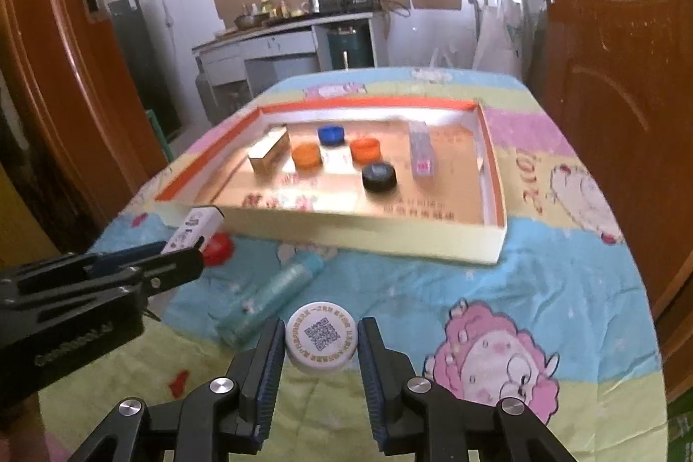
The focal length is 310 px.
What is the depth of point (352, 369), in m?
0.156
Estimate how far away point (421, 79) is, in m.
0.498
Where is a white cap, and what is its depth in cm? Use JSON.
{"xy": [322, 333], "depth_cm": 11.8}
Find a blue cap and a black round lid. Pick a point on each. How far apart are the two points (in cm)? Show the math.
Blue cap: pixel (330, 136), depth: about 32.7 cm
Black round lid: pixel (378, 174), depth: about 25.5 cm
Gap in the image plane: about 7.1 cm
Depth gap = 32.7 - 25.5 = 7.2 cm
Straight-line distance = sqrt(gap in the image plane^2 + depth gap^2) = sqrt(7.1^2 + 7.2^2) = 10.1 cm
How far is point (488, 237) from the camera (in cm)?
16.9
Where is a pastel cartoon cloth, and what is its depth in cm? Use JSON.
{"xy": [551, 326], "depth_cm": 14.4}
